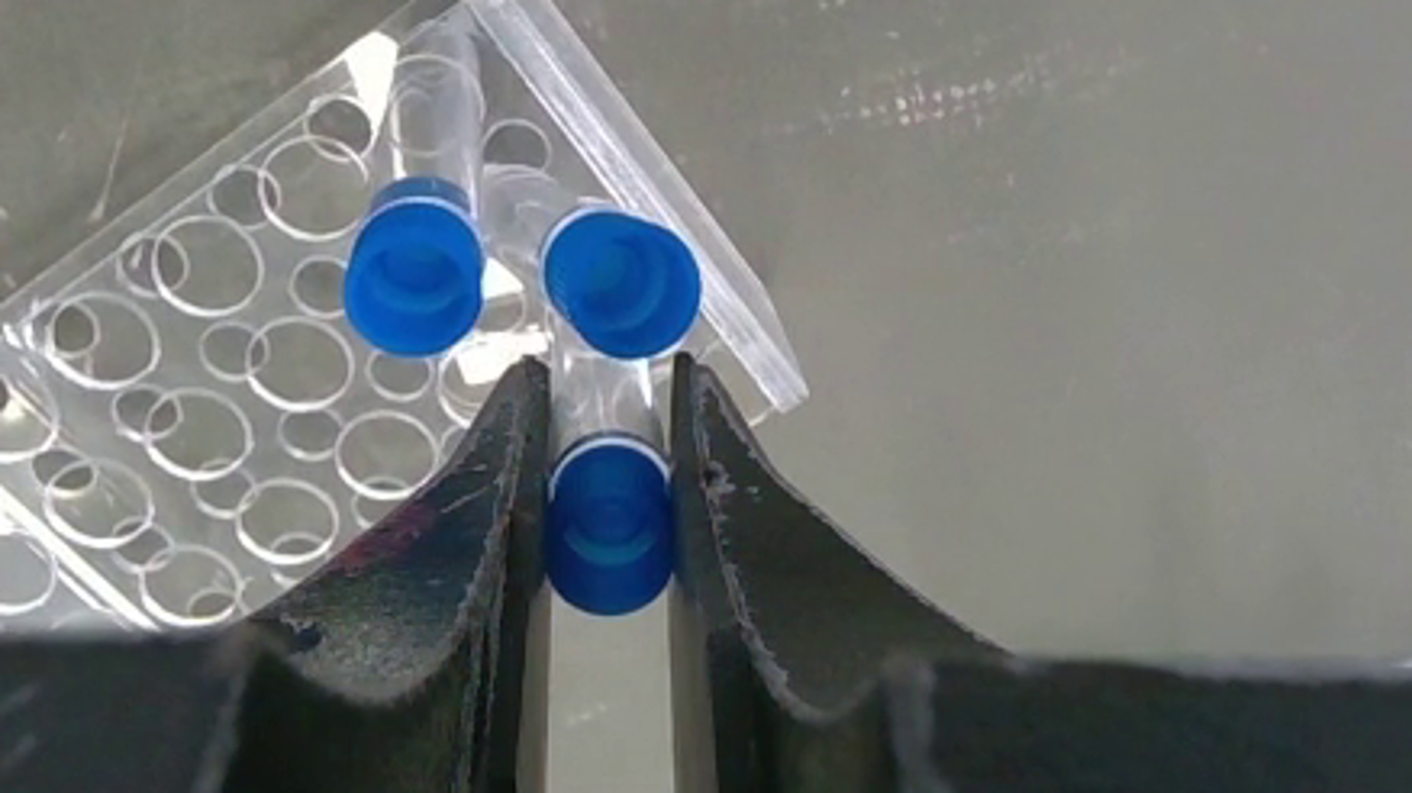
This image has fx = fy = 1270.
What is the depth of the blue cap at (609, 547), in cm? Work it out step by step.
Real size ≈ 1.6 cm
Opposite edges: (609, 436), (609, 614)
Size in pixels = 614 − 436 = 178 px
Depth = focal length × real size / size in pixels = 1270 × 1.6 / 178 = 11.4 cm
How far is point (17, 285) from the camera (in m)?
0.204
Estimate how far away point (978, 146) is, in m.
0.210
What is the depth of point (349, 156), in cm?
20.1
